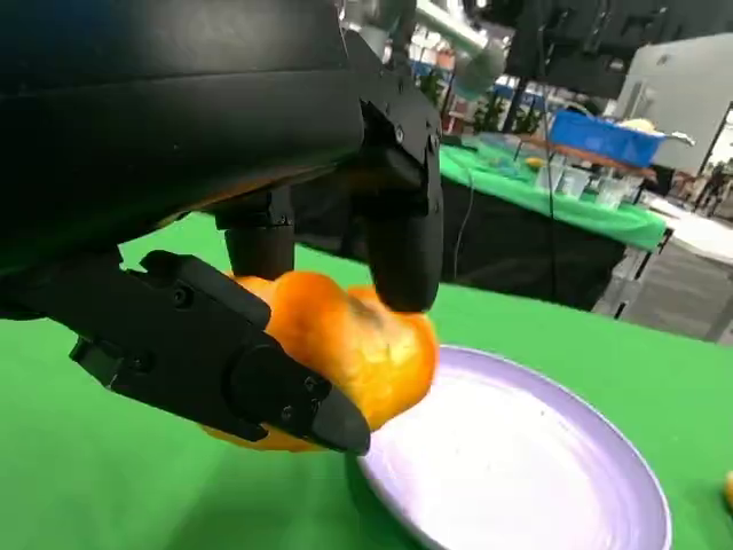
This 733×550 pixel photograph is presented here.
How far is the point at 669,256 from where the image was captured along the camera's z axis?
13.503 feet

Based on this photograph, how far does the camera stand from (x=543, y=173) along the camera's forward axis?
99.3 cm

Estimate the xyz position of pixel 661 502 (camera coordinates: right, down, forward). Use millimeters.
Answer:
(166, 130, 256)

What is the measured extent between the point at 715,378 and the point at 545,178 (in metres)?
0.599

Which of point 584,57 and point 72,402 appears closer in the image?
point 72,402

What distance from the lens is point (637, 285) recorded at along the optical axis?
41.24 inches

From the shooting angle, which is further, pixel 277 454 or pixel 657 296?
pixel 657 296

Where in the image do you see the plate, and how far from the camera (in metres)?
[515, 457], 0.300 metres

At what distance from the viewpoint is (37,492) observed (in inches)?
7.99

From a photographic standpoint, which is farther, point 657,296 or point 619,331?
point 657,296

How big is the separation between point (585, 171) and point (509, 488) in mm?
952

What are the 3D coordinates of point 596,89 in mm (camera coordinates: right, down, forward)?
(1116, -938, 2233)

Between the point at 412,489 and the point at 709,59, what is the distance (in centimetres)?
150.0

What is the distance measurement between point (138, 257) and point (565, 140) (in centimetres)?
98.2

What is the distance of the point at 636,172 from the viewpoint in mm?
1039

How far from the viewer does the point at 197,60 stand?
65 millimetres

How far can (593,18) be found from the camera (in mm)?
2134

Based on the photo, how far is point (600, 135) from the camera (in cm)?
102.8

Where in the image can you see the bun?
(354, 351)
